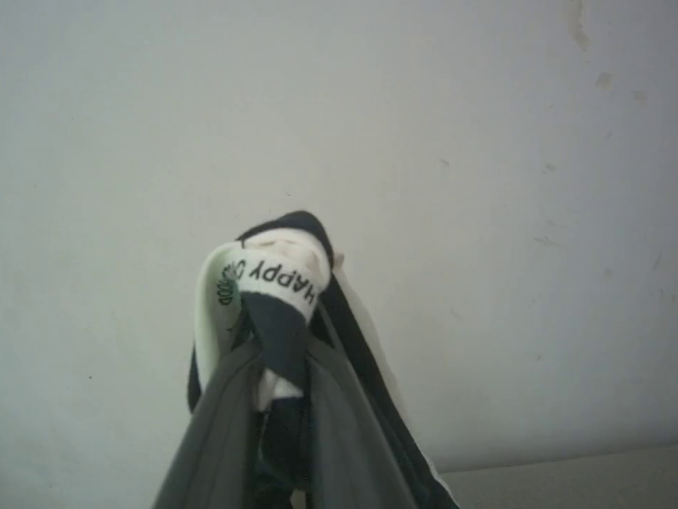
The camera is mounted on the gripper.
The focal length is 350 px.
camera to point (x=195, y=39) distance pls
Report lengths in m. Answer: 0.369
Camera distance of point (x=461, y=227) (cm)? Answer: 46.1
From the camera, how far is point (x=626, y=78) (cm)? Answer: 40.3
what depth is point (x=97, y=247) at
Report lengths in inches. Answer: 19.1
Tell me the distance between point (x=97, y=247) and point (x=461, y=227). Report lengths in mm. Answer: 523
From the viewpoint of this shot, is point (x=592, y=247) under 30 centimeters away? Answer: No
